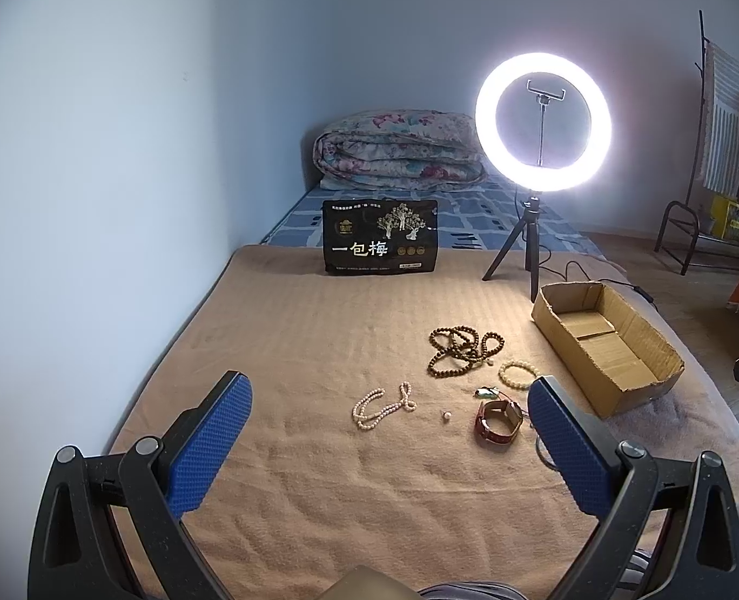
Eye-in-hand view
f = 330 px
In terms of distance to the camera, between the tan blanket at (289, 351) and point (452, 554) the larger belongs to the tan blanket at (289, 351).
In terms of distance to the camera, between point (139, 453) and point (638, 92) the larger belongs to point (638, 92).
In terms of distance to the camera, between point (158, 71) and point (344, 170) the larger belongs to point (344, 170).
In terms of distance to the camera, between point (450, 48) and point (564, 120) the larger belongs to point (450, 48).
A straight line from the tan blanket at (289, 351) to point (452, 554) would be 36.3 cm long.
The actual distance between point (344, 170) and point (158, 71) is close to 93.9 cm.
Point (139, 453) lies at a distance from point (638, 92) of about 240.6 cm.
